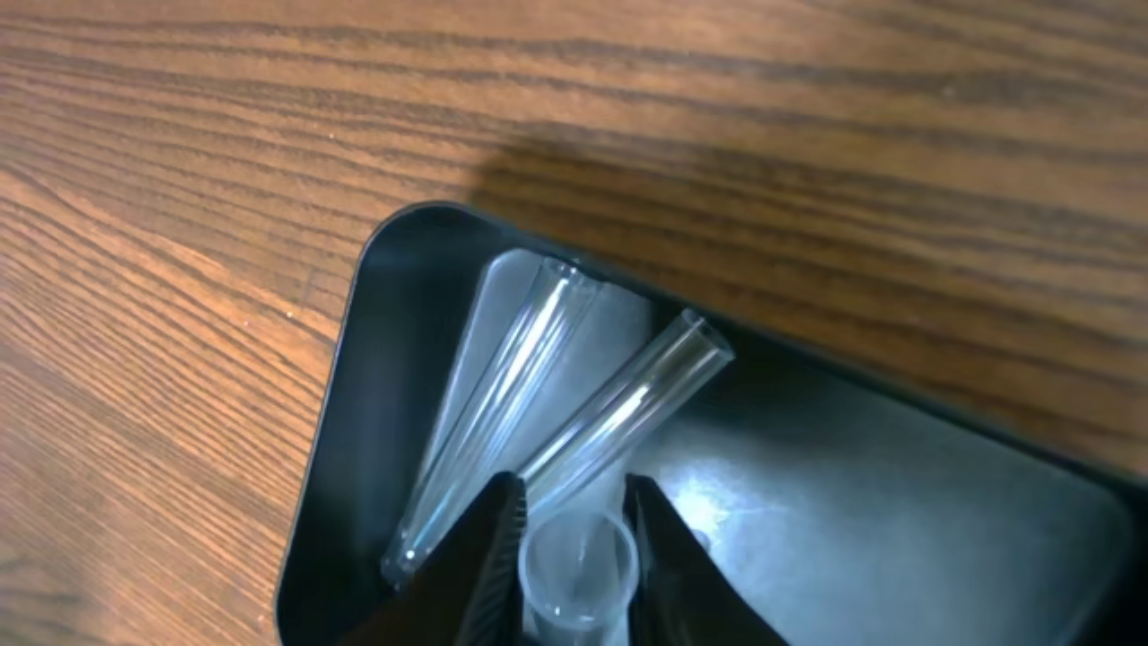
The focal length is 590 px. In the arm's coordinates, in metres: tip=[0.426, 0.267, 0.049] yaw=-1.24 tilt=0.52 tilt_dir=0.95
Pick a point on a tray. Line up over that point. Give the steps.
Tray: at (359, 341)
Where the gripper would land: (646, 426)
Gap right in the image ≈ -0.063 m
Gap up in the image ≈ 0.023 m
Image right, in the arm's axes = (cos(yaw), sin(yaw)) = (cos(-1.24), sin(-1.24)) = (0.325, -0.946)
Image up, in the arm's axes = (-sin(yaw), cos(yaw)) = (0.946, 0.325)
Move = gap right × image right + gap up × image up = -0.063 × (0.325, -0.946) + 0.023 × (0.946, 0.325) = (0.001, 0.067) m
New position = tip + move = (0.426, 0.267) + (0.001, 0.067) = (0.427, 0.334) m
Length of the move = √(0.001² + 0.067²) = 0.067 m
Lined up to begin with (within 0.02 m)? 0.067 ≥ 0.02, so no
